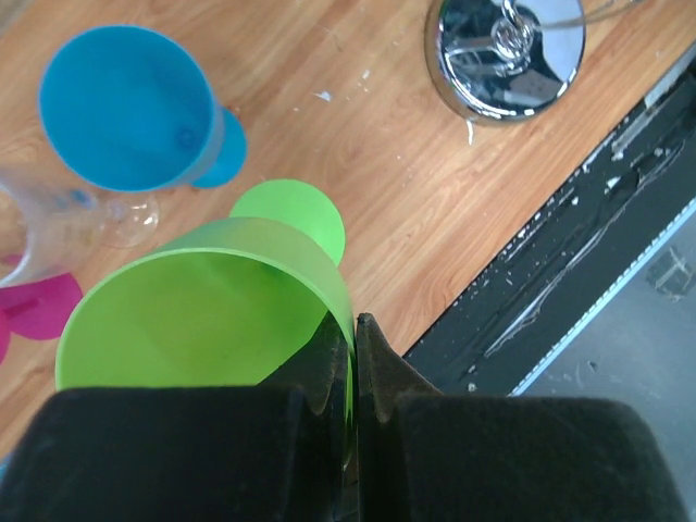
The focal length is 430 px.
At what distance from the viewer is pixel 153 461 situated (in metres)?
0.031

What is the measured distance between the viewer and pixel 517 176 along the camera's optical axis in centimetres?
41.5

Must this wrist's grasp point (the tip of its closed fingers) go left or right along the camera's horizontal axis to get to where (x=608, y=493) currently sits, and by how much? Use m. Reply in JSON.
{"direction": "right", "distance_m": 0.019}

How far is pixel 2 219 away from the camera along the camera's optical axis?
22.3cm

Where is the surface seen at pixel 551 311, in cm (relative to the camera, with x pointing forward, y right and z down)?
(44.4, 20.7, 4.9)

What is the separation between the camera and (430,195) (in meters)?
0.408

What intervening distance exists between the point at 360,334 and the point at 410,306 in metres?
0.315

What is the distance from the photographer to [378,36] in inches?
14.77

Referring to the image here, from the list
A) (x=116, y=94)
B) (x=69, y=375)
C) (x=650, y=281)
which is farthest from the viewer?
(x=650, y=281)

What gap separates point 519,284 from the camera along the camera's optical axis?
0.436 m

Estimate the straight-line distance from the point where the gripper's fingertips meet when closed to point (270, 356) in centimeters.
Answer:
4.9

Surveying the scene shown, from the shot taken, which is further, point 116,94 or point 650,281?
point 650,281

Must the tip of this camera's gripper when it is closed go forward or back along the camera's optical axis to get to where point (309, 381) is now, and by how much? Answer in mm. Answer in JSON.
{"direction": "back", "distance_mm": 65}

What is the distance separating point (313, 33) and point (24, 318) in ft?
1.186

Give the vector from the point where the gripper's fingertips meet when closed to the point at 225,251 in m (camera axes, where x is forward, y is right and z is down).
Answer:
(-0.041, -0.032, -0.022)

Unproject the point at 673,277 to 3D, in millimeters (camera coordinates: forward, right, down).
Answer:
(454, 345, 14)

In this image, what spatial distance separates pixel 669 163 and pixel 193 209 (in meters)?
0.471

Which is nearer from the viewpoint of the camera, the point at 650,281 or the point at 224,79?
the point at 224,79

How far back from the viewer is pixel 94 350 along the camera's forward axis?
120mm

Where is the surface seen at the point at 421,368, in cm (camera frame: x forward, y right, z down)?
(43.8, 6.9, 10.6)

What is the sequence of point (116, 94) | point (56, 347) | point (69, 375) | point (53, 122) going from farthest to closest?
point (56, 347)
point (116, 94)
point (53, 122)
point (69, 375)

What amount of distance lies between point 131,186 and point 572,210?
39.7 centimetres

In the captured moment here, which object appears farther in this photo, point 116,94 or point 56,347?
point 56,347

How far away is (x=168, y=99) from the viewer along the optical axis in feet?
0.943

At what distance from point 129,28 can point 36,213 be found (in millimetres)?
103

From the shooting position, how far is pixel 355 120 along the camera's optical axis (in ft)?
1.267

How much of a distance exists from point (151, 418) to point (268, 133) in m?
0.374
